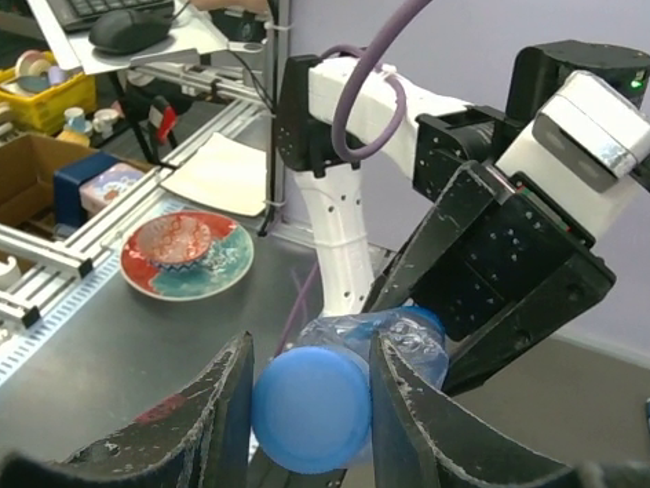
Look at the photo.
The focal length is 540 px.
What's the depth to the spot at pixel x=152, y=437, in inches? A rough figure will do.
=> That's 3 in.
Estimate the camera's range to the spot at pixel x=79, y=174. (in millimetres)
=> Estimated at 1555 mm.
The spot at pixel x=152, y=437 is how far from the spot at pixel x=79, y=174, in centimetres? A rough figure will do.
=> About 164 cm.
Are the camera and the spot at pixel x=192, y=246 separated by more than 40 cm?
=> yep
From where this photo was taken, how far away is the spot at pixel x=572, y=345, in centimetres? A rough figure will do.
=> It's about 84 cm away.
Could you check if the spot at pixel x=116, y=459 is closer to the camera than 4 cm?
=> nope
